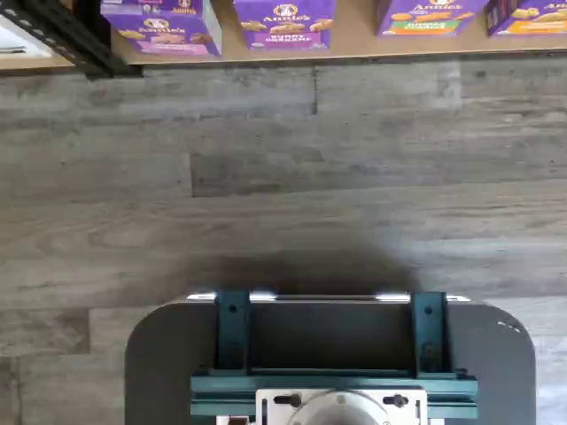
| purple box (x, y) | 159,26 |
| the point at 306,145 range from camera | 989 mm. |
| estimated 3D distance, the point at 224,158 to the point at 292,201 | 151 mm. |
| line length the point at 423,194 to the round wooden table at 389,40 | Not in this picture. |
